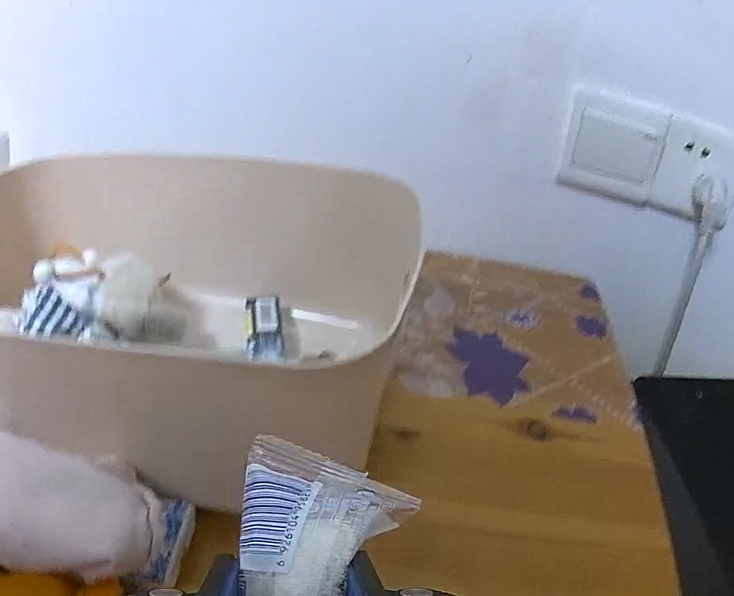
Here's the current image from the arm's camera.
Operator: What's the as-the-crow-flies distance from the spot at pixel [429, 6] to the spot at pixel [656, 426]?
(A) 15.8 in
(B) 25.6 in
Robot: (A) 15.8 in
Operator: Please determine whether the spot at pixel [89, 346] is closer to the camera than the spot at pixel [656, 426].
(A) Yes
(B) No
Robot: (A) Yes
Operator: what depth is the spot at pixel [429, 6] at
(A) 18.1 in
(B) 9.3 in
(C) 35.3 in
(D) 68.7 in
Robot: (A) 18.1 in
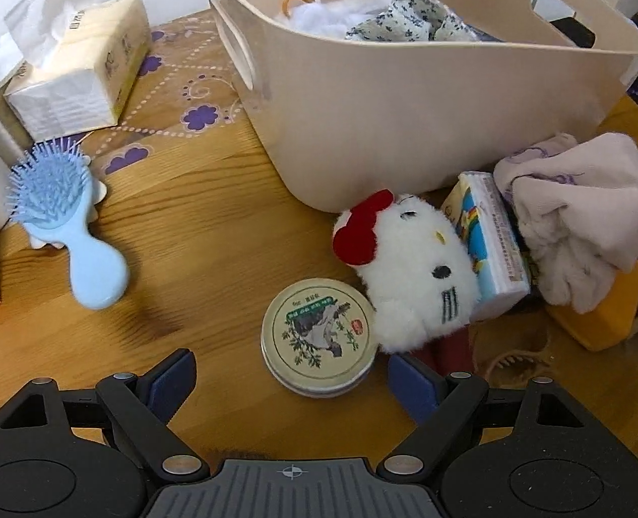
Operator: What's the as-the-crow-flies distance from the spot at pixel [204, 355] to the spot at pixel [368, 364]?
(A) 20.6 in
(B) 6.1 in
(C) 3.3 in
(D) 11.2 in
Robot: (C) 3.3 in
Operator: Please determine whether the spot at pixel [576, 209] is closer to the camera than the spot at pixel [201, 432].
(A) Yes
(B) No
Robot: (A) Yes
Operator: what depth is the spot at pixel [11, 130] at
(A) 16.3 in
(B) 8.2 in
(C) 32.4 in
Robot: (B) 8.2 in
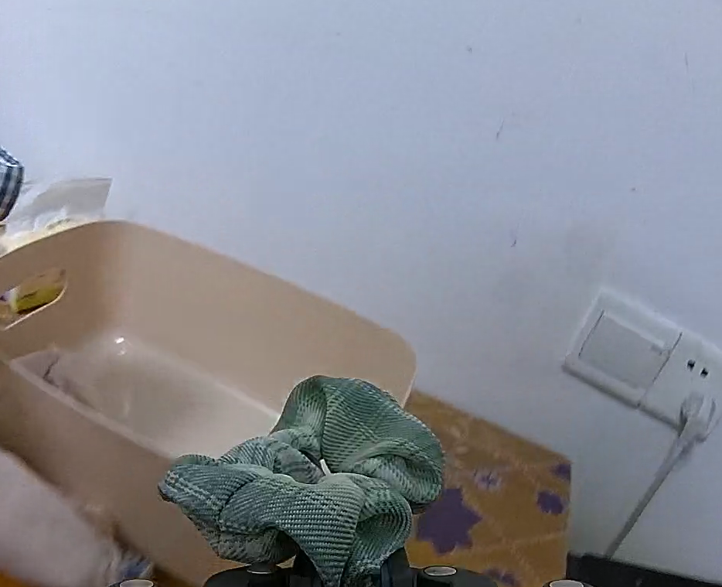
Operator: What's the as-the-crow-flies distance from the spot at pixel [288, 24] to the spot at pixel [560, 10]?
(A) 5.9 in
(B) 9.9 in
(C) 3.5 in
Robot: (B) 9.9 in
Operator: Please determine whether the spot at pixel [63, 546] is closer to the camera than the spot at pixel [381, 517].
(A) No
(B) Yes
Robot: (A) No
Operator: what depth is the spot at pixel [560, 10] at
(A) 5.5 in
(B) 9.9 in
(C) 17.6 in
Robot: (C) 17.6 in
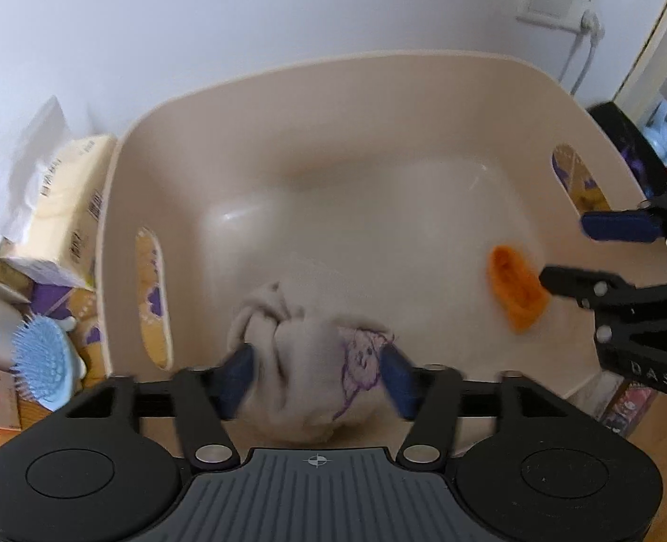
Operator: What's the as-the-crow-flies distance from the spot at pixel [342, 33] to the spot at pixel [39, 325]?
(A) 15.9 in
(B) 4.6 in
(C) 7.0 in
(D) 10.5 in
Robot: (A) 15.9 in
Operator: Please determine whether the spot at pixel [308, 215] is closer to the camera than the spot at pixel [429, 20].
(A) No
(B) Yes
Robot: (B) Yes
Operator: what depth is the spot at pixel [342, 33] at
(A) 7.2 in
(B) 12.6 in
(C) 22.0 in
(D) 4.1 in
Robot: (B) 12.6 in
